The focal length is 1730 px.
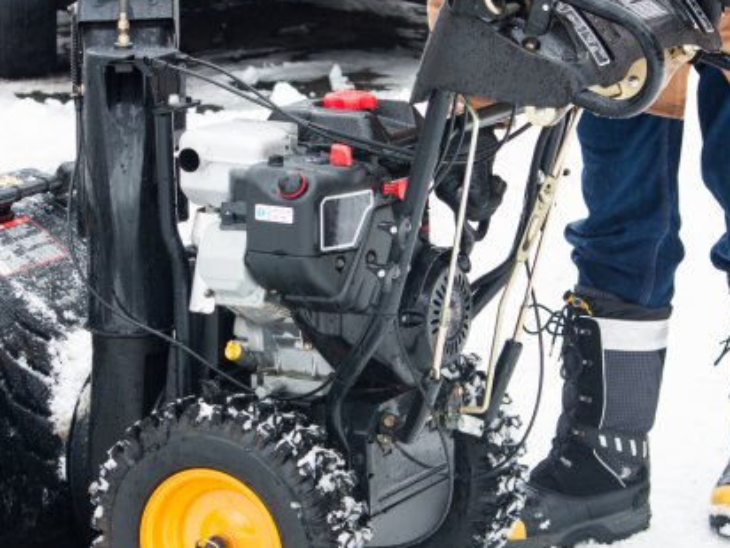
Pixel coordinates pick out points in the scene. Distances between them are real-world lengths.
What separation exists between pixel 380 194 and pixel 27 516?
0.80 meters

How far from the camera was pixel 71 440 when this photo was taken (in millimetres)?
2898

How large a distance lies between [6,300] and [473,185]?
31.9 inches

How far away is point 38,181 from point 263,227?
0.75 metres

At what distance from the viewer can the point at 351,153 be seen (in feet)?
8.52

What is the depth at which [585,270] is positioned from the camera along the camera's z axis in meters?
3.37

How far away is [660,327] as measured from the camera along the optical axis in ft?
11.0

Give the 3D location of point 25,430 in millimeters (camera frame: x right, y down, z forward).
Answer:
(-553, 254, 2820)

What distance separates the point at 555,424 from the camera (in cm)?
378

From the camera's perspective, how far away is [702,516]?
3429 millimetres

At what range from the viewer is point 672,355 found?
13.7 ft

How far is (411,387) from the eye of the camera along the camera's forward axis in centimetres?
270

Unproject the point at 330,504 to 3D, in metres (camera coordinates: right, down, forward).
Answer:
(-0.05, 0.34, 2.57)

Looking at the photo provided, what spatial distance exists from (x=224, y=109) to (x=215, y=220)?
10.7ft

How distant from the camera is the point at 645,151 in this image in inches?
127

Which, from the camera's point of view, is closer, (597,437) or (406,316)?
(406,316)

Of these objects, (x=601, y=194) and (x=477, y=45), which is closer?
(x=477, y=45)

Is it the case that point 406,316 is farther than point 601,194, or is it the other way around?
point 601,194

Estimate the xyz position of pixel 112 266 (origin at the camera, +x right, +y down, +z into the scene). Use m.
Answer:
(-0.40, -0.01, 2.76)

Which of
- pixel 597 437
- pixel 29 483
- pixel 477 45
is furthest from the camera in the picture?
pixel 597 437

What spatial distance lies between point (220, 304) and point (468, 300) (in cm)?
40

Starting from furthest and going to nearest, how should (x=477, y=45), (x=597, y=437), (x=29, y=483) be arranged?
(x=597, y=437) > (x=29, y=483) > (x=477, y=45)

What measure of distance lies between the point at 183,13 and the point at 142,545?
5294 millimetres
